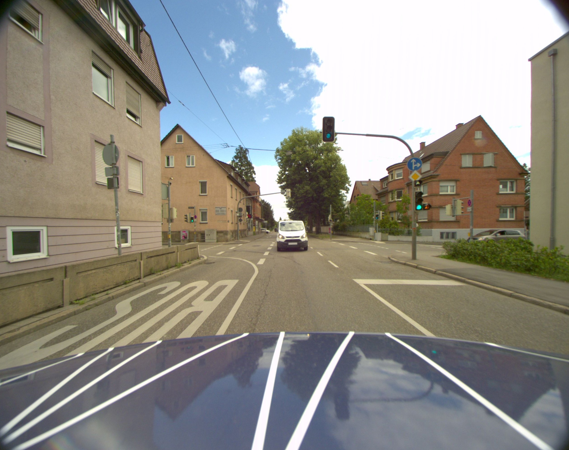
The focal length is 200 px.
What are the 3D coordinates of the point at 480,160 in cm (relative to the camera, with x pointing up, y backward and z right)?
(686, -2213, 2086)

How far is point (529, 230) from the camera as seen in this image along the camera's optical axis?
32.7 ft

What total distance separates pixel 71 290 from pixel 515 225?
34.2 m

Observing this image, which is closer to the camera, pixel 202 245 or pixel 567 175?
pixel 567 175

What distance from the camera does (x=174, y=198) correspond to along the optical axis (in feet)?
72.0

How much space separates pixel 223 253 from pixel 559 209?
1678 cm

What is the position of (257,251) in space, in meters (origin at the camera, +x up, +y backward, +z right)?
(-1.86, -14.12, -1.85)

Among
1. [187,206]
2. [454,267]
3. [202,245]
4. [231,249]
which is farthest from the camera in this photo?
[187,206]

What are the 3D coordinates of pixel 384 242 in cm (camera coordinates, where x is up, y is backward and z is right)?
(-177, -2066, 1005)

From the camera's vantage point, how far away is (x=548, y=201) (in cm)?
936

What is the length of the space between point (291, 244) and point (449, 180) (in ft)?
66.9

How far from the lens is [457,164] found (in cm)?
2210

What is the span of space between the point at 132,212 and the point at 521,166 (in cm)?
3454

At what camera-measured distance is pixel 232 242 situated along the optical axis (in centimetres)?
2188

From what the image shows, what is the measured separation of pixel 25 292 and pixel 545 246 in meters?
17.4

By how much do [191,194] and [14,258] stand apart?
18256mm

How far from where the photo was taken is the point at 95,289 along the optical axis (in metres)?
4.59

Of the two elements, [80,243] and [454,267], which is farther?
[454,267]

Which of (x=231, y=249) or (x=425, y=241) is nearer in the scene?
(x=231, y=249)

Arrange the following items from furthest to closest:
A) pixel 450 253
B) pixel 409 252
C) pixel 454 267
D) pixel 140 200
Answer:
1. pixel 409 252
2. pixel 450 253
3. pixel 140 200
4. pixel 454 267

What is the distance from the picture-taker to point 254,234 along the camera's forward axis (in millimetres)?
40362

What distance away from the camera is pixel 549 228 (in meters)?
9.34

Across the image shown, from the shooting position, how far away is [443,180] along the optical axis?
22243 millimetres
